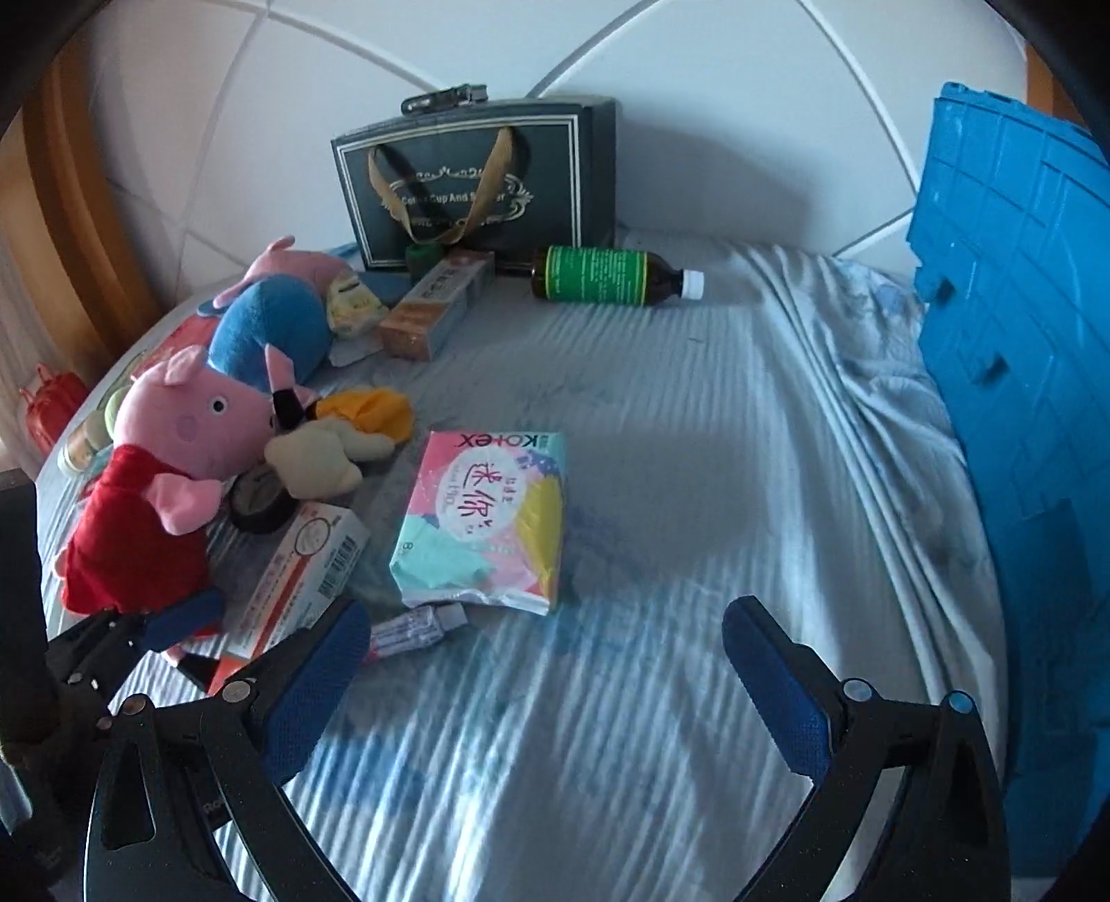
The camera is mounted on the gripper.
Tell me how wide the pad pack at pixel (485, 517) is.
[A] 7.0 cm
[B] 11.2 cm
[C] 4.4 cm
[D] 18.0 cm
A
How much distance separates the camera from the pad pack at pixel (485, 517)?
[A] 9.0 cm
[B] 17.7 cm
B
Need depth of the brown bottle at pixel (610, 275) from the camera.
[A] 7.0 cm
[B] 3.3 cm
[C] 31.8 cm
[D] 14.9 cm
C
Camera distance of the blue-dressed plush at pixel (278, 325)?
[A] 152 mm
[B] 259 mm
B
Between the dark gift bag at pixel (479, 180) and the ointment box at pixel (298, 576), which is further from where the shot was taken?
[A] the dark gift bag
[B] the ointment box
A
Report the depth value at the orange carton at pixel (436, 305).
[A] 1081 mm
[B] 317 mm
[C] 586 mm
B
